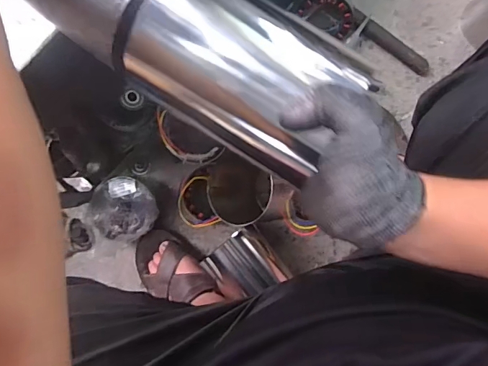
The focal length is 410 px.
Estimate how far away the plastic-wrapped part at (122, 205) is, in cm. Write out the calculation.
Edge pixels: (86, 211), (159, 211)
Physical size ~ 14.3 cm
Size in pixels = 159 - 86 = 73 px
Distance = focal length * physical size / size in pixels = 410 * 14.3 / 73 = 80.3 cm
